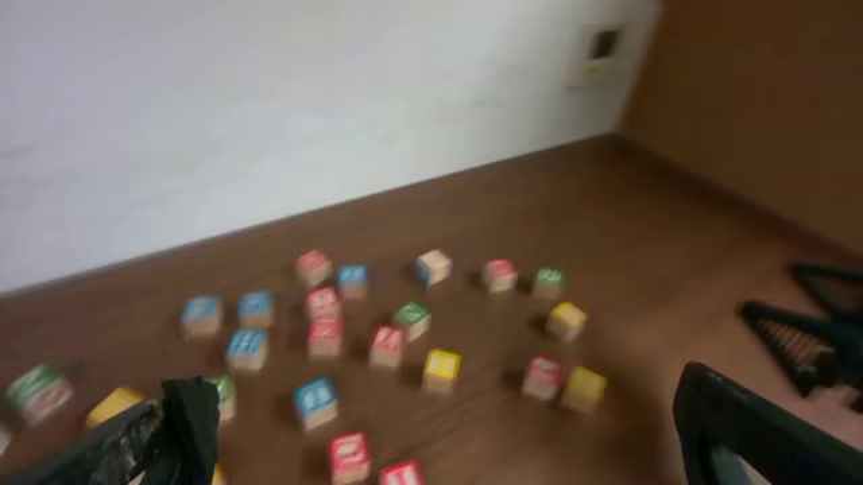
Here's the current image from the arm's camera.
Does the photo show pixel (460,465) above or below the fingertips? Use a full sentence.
In the photo, pixel (460,465) is below the fingertips.
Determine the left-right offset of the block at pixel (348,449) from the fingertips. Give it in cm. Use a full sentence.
The TCP must translate sideways to align with the block at pixel (348,449), by 7.3 centimeters left.
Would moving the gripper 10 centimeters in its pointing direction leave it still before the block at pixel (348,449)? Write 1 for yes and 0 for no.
1
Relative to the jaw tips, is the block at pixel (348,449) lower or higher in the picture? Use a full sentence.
The block at pixel (348,449) is lower in the picture.
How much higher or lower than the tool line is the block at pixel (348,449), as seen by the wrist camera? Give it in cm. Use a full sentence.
In the end effector frame, the vertical misalignment between the approach axis and the block at pixel (348,449) is 25.9 centimeters down.
